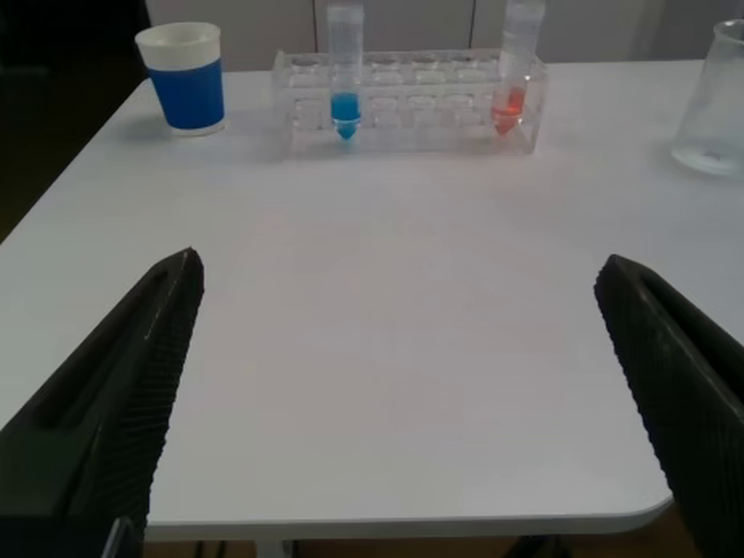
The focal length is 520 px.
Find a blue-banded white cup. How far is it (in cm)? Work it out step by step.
Position in the image: (179, 47)
Edges: (152, 81), (221, 77)
Size in pixels = √((221 - 152)² + (81 - 77)²) = 69 px
Physical size ≈ 6.4 cm
Depth = focal length × physical size / size in pixels = 520 × 6.4 / 69 = 48.2 cm
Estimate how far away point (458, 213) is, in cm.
40.8
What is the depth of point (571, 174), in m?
0.450
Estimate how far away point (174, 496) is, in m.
0.238
